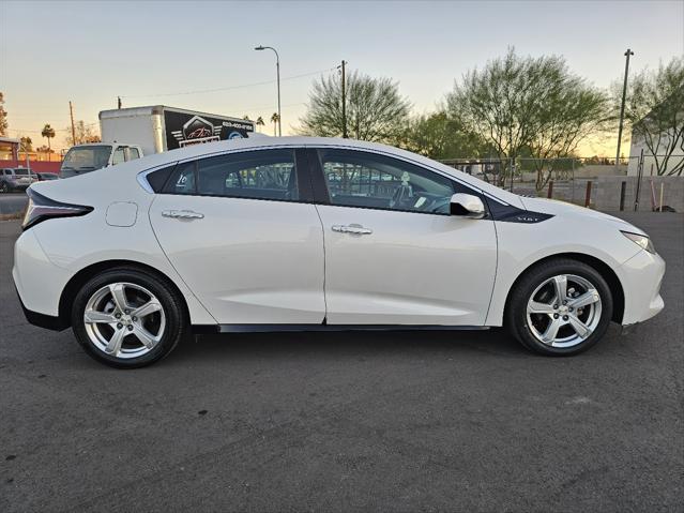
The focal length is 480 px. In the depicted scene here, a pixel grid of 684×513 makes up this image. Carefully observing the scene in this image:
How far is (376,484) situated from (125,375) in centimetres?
205

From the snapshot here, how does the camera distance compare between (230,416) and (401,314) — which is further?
(401,314)

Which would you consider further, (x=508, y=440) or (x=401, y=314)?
(x=401, y=314)

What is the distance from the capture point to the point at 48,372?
134 inches

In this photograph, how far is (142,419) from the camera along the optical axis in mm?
2763

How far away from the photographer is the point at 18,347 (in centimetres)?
388

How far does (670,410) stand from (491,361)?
1082mm

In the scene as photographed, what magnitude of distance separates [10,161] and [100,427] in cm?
4763

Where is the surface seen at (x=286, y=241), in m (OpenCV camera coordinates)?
(-0.38, -0.10, 3.27)

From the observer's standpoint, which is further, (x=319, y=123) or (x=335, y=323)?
(x=319, y=123)

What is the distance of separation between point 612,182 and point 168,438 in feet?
65.4

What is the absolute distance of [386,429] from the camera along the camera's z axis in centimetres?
260

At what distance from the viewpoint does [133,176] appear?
342 cm

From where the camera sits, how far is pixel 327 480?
7.21ft

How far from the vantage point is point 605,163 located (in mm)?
37177

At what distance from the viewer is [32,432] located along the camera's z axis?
264 cm

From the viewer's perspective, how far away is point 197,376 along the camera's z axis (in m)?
3.32

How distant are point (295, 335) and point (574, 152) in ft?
94.9

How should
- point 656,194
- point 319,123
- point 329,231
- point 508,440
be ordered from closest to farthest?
point 508,440 < point 329,231 < point 656,194 < point 319,123

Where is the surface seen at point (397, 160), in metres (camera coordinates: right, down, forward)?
(0.40, -0.69, 3.49)

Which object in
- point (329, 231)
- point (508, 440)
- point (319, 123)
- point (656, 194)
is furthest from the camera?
point (319, 123)

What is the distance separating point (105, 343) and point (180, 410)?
945 millimetres

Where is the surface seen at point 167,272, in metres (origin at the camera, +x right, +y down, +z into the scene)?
(-1.19, 0.11, 3.31)
